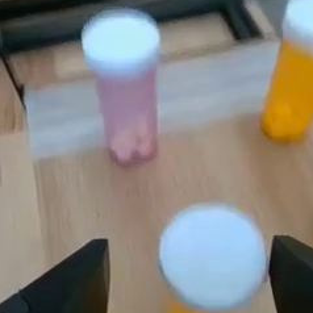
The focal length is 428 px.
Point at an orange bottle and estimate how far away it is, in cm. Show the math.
Pixel: (209, 274)
Edges: (166, 280), (265, 270)
Size in pixels = √((265 − 166)² + (280 − 270)²) = 100 px
Real size ≈ 2.3 cm
Distance = focal length × real size ÷ size in pixels = 428 × 2.3 ÷ 100 = 9.8 cm
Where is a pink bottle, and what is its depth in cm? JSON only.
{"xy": [124, 83], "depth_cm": 14.6}
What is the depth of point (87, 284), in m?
0.082
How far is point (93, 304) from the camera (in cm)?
8.8
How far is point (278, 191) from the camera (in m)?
0.179
